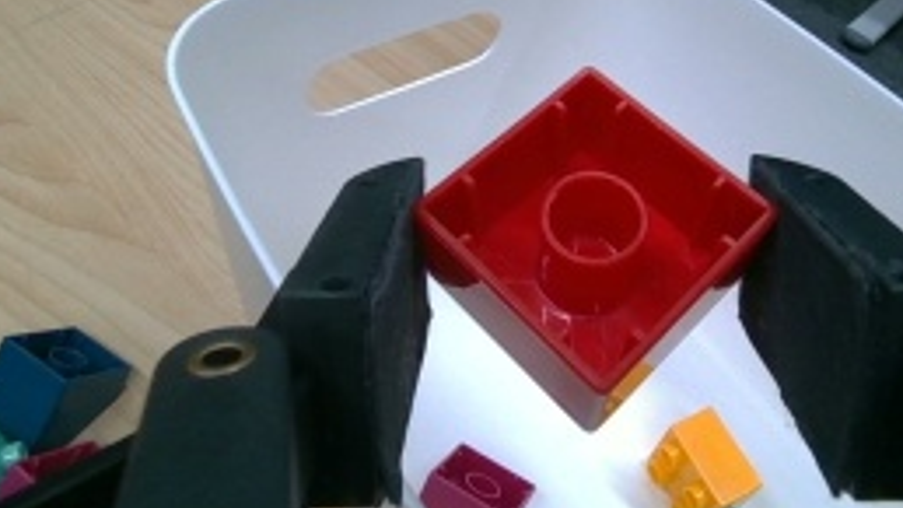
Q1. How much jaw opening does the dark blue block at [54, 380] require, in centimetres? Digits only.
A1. 3.8

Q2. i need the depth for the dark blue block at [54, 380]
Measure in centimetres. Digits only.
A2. 25.6

